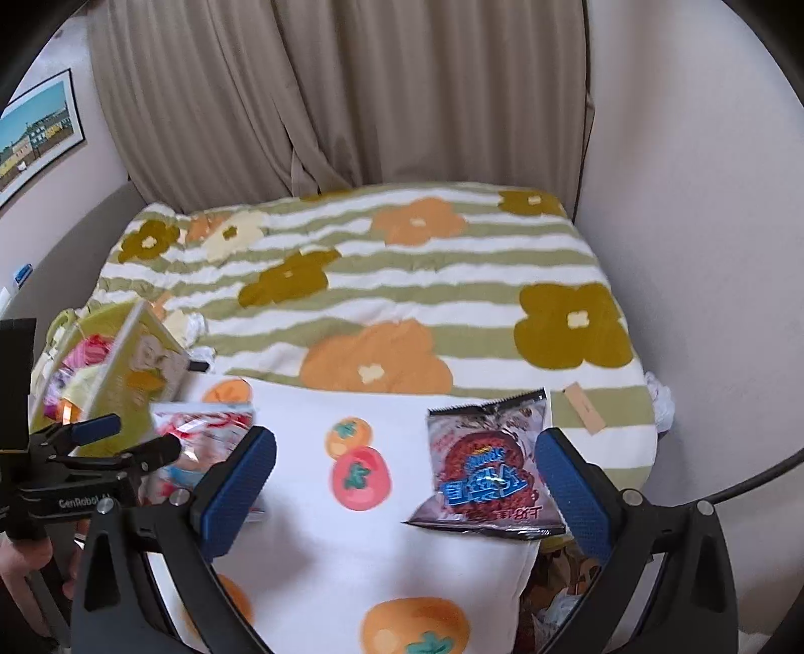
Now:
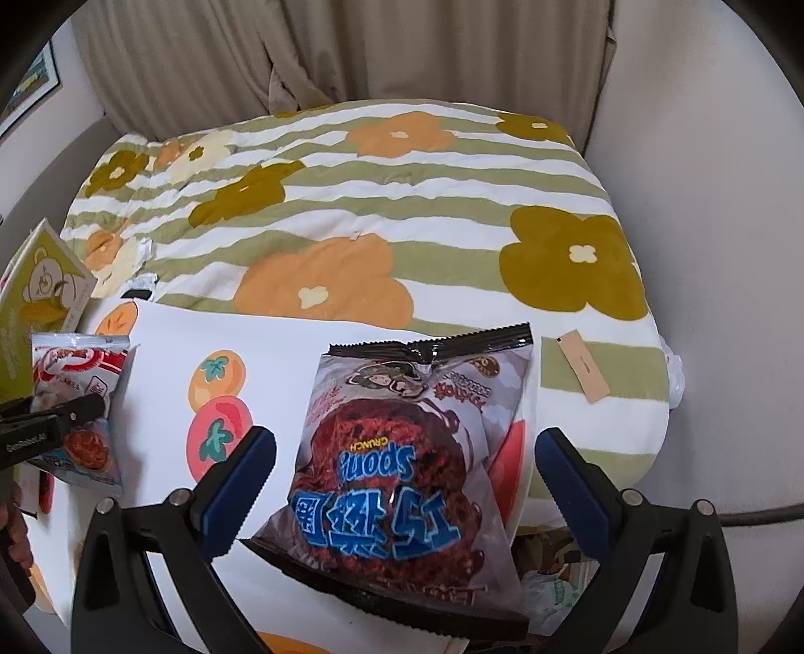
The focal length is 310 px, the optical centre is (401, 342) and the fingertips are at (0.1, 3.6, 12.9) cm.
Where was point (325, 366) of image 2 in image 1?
[435, 422]
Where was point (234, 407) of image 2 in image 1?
[368, 453]
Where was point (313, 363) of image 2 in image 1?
[420, 421]
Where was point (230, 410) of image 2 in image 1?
[365, 456]
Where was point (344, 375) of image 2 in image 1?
[453, 424]
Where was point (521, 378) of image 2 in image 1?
[542, 417]
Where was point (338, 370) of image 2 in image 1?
[446, 423]
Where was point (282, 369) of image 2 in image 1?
[399, 426]
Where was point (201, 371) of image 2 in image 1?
[335, 432]
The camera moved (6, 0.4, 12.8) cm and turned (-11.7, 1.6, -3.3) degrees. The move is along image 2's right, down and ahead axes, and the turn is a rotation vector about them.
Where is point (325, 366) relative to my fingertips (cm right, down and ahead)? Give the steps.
In image 1: (435, 422)
Lens distortion: small
With the camera's turn undone = (435, 422) rotated by (11.7, -1.6, 3.3) degrees = (423, 358)
Parallax in x = 423 - 325 = 98 px
Pixels from centre = 423 - 401 = 22 px
Depth = (focal length * move right - pixels from centre * move ahead) / parallax = (310 * 6 - 22 * 12.8) / 98 = (1860 - 281.6) / 98 = 1578.4 / 98 = 16.1 cm
Right of the camera = (x - centre x) * depth / focal length = (325 - 401) * 16.1 / 310 = -3.9 cm
Down from the camera = (y - centre y) * depth / focal length = (366 - 342) * 16.1 / 310 = 1.2 cm
From the fingertips = (right, down, depth) - fingertips = (-3.9, 1.2, 16.1) - (0.1, 3.6, 12.9) = (-4.0, -2.4, 3.2) cm
Between the fingers? no
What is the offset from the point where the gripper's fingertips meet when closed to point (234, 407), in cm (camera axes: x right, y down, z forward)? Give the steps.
In image 1: (368, 453)
Lens distortion: too large to triangulate
Estimated depth: about 16.9 cm
Right of the camera: about -10.4 cm
Down from the camera: about 4.1 cm
From the fingertips = (right, down, depth) - fingertips = (-10.4, 4.1, 16.9) - (0.1, 3.6, 12.9) = (-10.5, 0.5, 4.0) cm
Between the fingers? no
